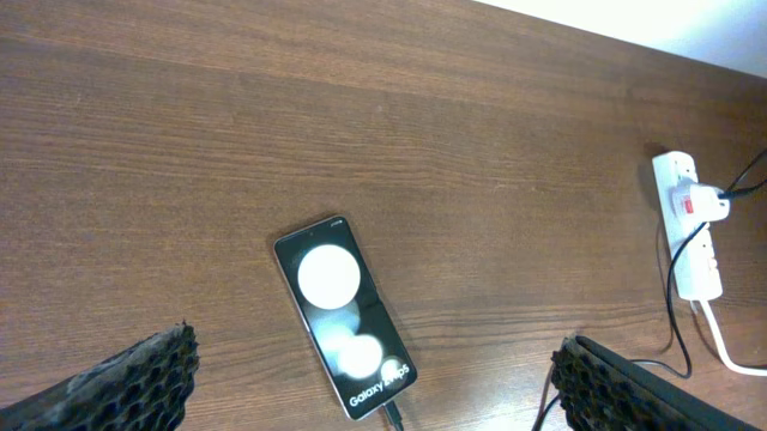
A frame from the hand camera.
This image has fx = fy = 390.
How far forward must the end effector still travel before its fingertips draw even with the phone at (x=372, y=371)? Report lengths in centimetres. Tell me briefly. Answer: Around 17.1 centimeters forward.
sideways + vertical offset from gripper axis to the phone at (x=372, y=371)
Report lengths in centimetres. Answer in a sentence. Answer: The move is 1.0 centimeters left and 19.5 centimeters down.
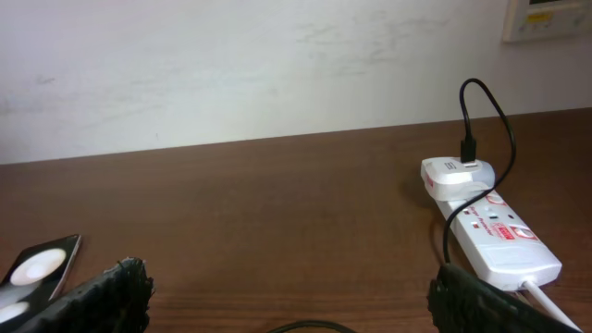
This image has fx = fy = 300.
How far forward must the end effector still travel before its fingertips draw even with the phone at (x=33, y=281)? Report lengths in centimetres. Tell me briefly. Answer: Around 17.9 centimeters forward.
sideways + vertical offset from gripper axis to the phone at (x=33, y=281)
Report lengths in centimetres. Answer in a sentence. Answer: The move is 29.7 centimeters left and 19.0 centimeters down.
